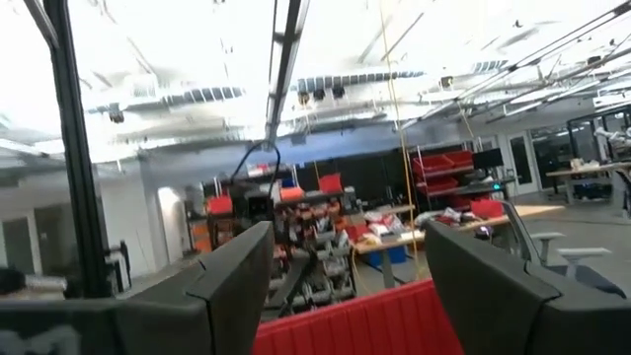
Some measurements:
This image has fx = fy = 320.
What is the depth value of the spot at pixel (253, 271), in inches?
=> 3.2 inches
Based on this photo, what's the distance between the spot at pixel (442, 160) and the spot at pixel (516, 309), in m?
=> 4.778 metres
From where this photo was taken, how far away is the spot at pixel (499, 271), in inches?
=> 2.7 inches
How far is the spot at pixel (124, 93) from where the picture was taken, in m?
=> 3.449 metres
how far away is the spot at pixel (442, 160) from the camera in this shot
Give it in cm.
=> 449.8 centimetres
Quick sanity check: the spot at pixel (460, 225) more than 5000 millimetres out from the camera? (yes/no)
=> no
